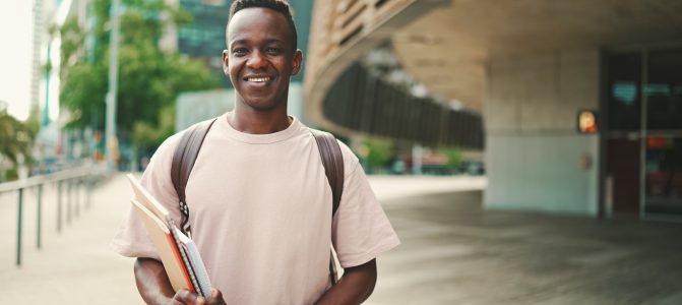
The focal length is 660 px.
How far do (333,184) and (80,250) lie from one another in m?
8.07

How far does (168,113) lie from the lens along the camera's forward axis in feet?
167

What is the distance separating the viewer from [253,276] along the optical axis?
1704 mm

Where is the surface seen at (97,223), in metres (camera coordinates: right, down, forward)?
(-4.62, 1.34, 12.55)

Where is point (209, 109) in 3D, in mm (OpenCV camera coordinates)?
(-8973, -2956, 45312)

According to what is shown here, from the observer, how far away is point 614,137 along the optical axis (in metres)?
15.6

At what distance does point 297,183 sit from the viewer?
170 cm

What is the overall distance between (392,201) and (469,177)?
32.0 meters

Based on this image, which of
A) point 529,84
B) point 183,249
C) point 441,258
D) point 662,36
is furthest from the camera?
point 529,84

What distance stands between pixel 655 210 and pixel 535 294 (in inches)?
397

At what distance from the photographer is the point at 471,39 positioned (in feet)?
47.8

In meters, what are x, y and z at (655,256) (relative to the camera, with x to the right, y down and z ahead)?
(4.31, 1.43, 9.09)

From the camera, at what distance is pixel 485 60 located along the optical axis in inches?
693

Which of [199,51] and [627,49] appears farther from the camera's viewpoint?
[199,51]

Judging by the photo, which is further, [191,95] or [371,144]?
[371,144]

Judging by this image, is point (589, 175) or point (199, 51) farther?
point (199, 51)

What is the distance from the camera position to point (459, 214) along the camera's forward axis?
15719 millimetres

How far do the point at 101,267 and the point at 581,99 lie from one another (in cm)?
1198

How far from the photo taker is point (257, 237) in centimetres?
168

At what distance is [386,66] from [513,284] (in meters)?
21.2

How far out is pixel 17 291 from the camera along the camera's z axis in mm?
6238

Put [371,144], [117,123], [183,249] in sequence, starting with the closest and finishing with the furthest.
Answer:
[183,249]
[117,123]
[371,144]

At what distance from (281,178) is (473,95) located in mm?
27327
